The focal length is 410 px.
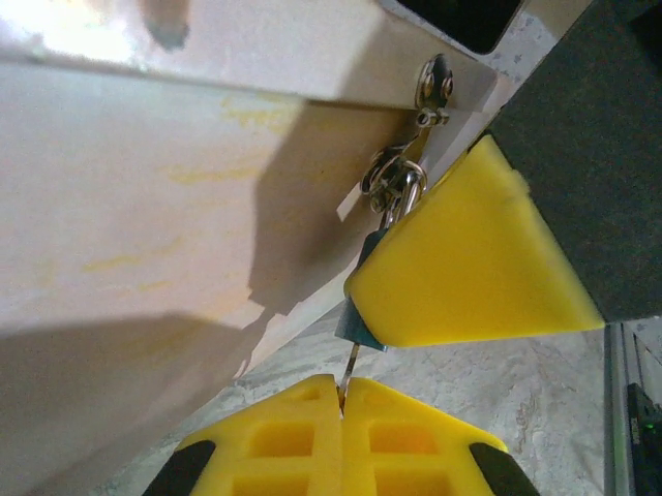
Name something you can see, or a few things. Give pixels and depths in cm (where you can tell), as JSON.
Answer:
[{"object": "padlock", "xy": [359, 322], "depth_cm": 9.2}, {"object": "desk", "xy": [517, 398], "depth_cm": 30.4}, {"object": "tan box", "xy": [155, 207]}, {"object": "key", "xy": [350, 369]}]

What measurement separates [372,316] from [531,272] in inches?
1.32

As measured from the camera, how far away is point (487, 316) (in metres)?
0.071

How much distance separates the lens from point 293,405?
0.076 meters

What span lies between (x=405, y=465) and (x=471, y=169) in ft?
0.155

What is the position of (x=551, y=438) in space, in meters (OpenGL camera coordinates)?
(0.161, -0.142, -0.300)

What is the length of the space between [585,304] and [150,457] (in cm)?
13.7

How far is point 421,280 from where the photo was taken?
7.7cm

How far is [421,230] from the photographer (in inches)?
2.94

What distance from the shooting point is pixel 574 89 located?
0.061 m

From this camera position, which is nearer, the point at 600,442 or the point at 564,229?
the point at 564,229

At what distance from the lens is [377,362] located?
23.1cm

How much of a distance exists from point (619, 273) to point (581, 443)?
343mm

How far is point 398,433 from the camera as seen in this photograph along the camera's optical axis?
2.81 inches

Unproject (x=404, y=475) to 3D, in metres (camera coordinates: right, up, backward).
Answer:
(0.010, -0.033, -0.058)

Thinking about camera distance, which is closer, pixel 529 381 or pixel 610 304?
pixel 610 304

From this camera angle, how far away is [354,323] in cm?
9.3

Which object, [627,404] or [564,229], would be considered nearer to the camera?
[564,229]
